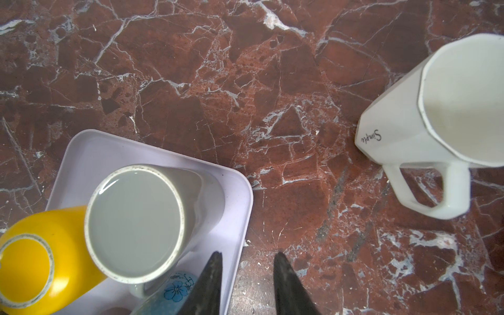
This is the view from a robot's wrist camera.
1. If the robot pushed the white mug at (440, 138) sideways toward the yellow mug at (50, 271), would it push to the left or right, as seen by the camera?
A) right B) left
B
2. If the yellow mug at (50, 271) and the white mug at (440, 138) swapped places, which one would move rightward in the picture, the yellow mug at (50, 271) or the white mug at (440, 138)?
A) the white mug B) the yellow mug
B
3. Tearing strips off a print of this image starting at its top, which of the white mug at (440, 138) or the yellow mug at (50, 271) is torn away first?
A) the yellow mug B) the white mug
B
